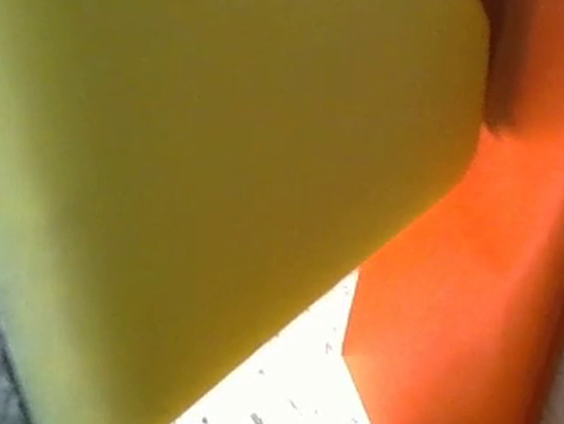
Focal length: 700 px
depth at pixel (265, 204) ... 43 mm
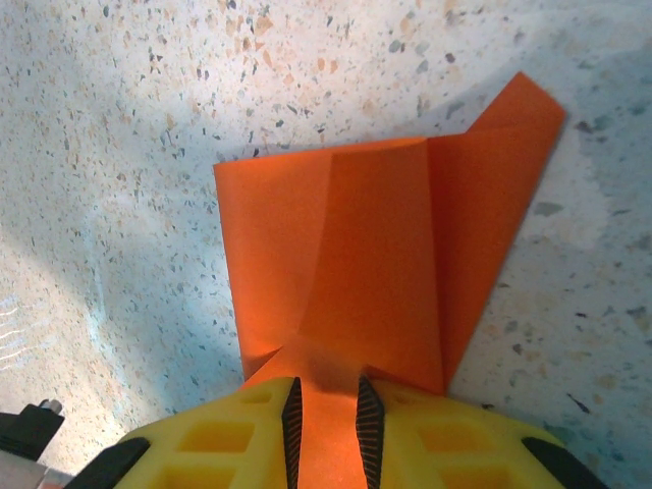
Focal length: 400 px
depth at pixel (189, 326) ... 135 mm
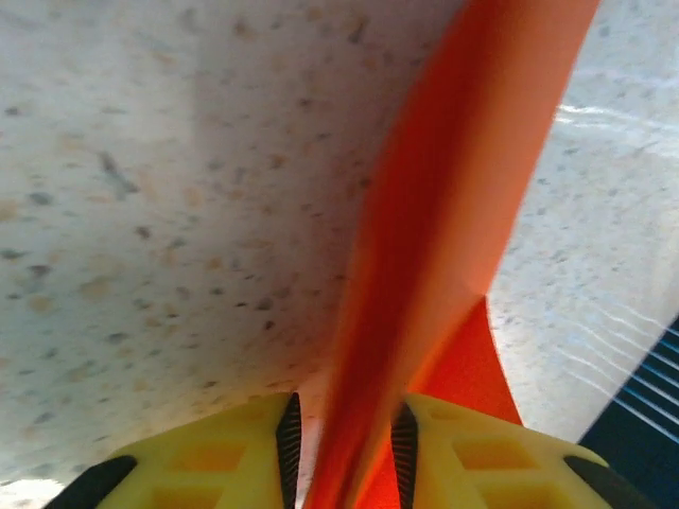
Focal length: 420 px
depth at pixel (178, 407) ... 82 mm
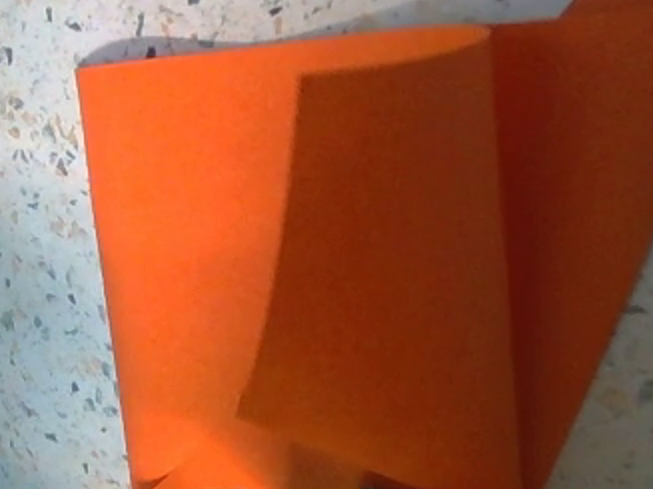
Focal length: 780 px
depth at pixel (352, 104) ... 78 mm
